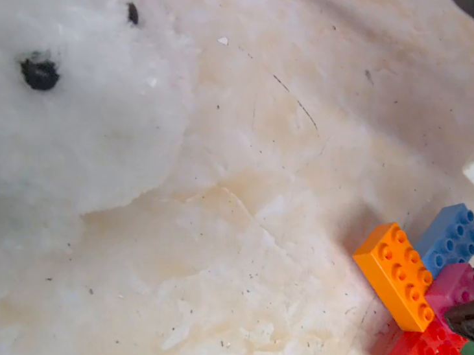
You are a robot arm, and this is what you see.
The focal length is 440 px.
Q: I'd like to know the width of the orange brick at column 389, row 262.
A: about 3.5 centimeters
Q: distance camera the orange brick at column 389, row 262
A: about 28.4 centimeters
